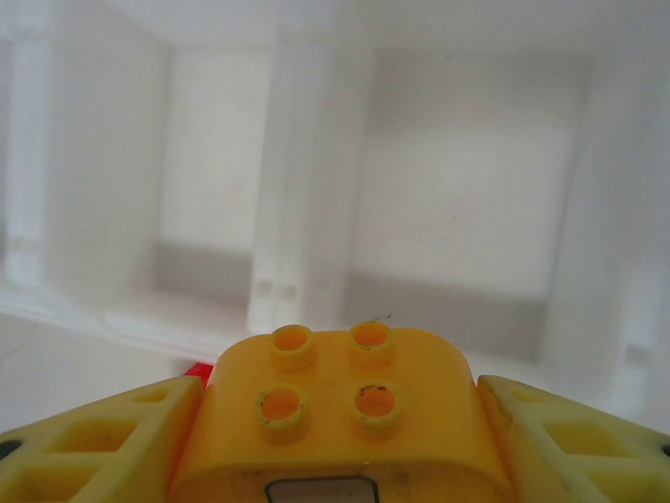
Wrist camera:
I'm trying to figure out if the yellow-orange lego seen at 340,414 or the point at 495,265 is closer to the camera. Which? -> the yellow-orange lego seen at 340,414
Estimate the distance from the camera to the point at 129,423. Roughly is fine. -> 3 in
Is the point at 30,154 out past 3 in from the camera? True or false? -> true
